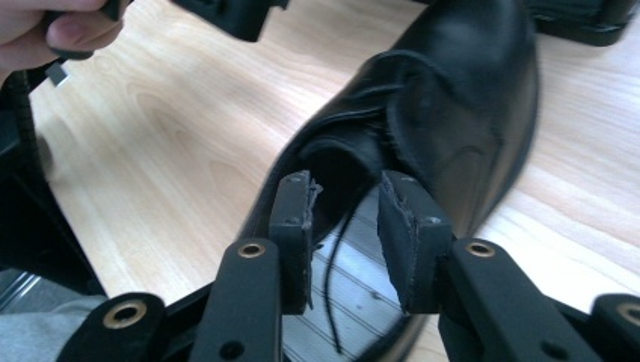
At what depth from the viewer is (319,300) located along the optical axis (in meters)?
0.202

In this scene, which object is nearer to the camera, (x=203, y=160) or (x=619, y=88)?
(x=619, y=88)

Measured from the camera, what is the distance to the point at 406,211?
0.256 feet

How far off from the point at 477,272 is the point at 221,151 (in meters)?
0.249

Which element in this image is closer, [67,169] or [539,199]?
[539,199]

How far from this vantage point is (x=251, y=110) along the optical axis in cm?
29.0

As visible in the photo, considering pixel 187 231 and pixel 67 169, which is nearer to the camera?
pixel 187 231

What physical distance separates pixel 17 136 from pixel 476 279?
1.341ft

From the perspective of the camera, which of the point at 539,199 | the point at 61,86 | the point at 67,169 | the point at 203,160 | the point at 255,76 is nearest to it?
the point at 539,199

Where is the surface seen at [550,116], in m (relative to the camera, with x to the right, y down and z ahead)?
(0.148, -0.041, 0.209)

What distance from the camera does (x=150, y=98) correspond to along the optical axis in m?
0.342

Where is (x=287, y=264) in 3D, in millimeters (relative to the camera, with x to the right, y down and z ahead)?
(-7, 19, 75)

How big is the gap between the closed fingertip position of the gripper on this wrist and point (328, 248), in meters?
0.108

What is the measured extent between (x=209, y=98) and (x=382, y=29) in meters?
0.172

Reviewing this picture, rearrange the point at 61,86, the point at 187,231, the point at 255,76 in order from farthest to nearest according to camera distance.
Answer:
1. the point at 61,86
2. the point at 255,76
3. the point at 187,231

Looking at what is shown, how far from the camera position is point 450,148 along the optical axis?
115mm

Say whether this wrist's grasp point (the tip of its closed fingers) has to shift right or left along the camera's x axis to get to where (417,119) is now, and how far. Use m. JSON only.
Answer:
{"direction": "right", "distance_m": 0.022}

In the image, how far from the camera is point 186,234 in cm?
25.3

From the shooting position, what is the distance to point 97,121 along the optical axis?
0.354 metres

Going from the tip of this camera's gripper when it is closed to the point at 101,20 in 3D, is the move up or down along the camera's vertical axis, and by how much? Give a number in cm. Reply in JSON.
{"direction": "up", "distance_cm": 8.8}

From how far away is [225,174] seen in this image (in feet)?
0.878

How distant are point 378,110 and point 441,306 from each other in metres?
0.058

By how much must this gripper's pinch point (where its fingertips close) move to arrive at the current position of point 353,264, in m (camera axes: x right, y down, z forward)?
(0.013, 0.046, 0.092)

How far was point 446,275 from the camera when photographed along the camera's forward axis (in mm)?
72

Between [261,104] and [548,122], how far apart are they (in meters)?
0.215

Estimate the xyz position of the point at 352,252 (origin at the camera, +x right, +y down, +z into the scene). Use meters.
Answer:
(0.021, 0.046, 0.208)

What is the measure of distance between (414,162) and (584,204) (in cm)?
14.8
